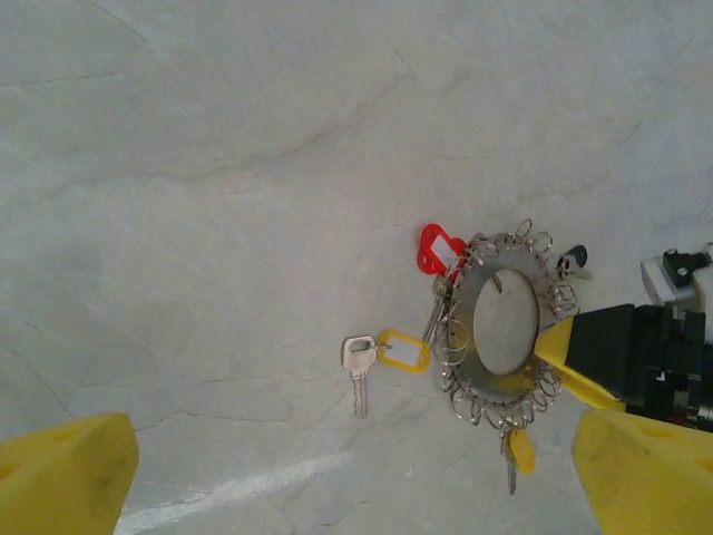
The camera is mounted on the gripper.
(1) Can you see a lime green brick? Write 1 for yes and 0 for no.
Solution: 0
(2) What's the z-distance of pixel x=168, y=28 from the camera, in cm? Number only.
Solution: 21.6
(3) distance from pixel x=527, y=219 to pixel x=221, y=451, in cm? Number only.
Solution: 29.6
(4) Locate a loose key and estimate the distance from the camera (cm). Answer 'skip' if you can't see it.
Solution: x=357, y=362, 27.3 cm
